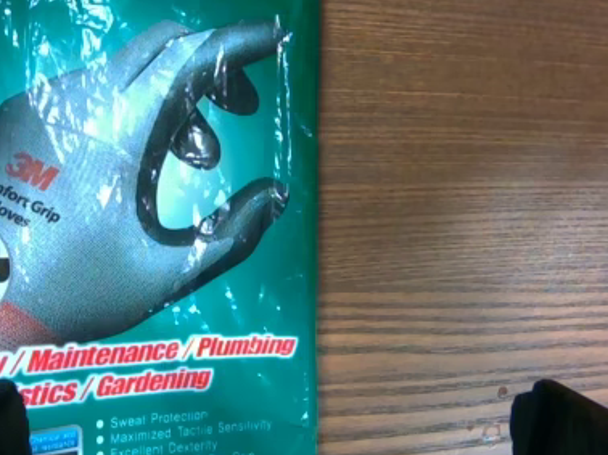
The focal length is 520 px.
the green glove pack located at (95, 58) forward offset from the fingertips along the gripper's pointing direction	8.8 cm
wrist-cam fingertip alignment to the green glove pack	5.3 cm to the left, 4.8 cm up
